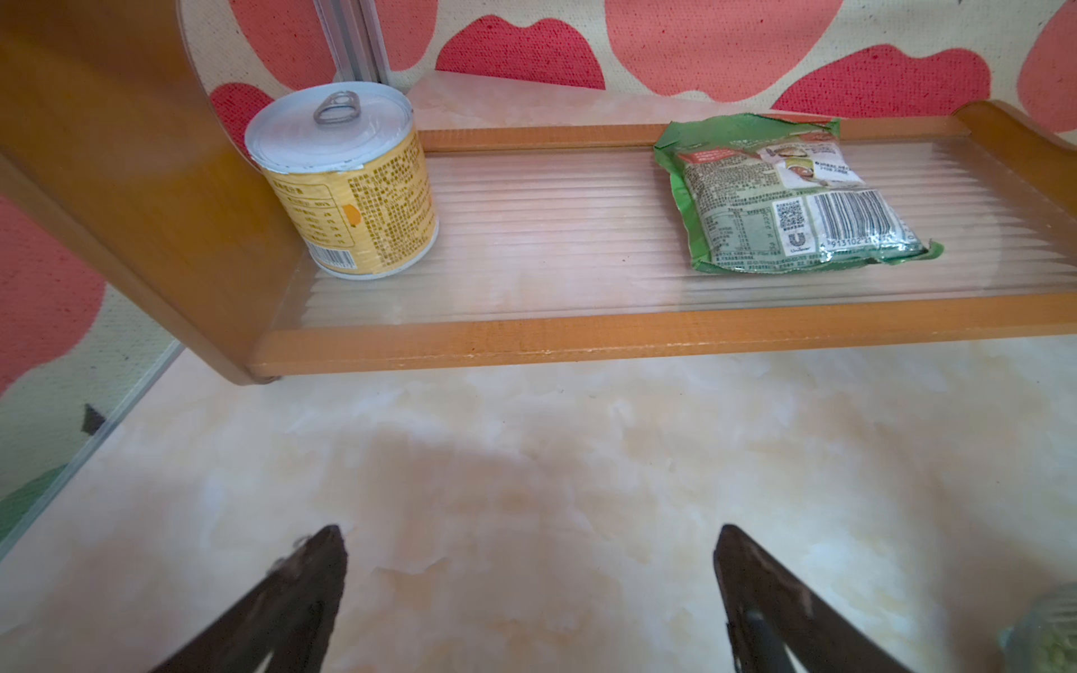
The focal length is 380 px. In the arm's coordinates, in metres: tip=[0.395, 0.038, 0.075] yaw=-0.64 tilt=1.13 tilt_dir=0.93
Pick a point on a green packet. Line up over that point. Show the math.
Green packet: pixel (786, 198)
Spot straight below the gripper: (531, 575)
Error right in the image ~ 0.136 m
Error up in the image ~ 0.157 m
Image right, in the arm's axes = (cos(yaw), sin(yaw)) = (cos(-0.64), sin(-0.64)) = (0.802, -0.597)
Image up, in the arm's axes = (-sin(yaw), cos(yaw)) = (0.597, 0.802)
Move = error right * image right + error up * image up = 0.136 * (0.802, -0.597) + 0.157 * (0.597, 0.802) = (0.203, 0.045) m
Target = tip + move = (0.395, 0.038) + (0.203, 0.045) = (0.598, 0.083) m
Distance to move = sqrt(0.203**2 + 0.045**2) = 0.208 m
Lined up before moving (within 0.02 m)? 0.208 >= 0.02, so no
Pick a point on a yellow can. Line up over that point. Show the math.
Yellow can: pixel (349, 187)
Spot straight below the gripper: (531, 575)
Error right in the image ~ -0.081 m
Error up in the image ~ 0.130 m
Image right, in the arm's axes = (cos(yaw), sin(yaw)) = (cos(-0.64), sin(-0.64)) = (0.802, -0.597)
Image up, in the arm's axes = (-sin(yaw), cos(yaw)) = (0.597, 0.802)
Move = error right * image right + error up * image up = -0.081 * (0.802, -0.597) + 0.130 * (0.597, 0.802) = (0.013, 0.153) m
Target = tip + move = (0.395, 0.038) + (0.013, 0.153) = (0.408, 0.191) m
Distance to move = sqrt(0.013**2 + 0.153**2) = 0.154 m
Lined up before moving (within 0.02 m)? 0.154 >= 0.02, so no
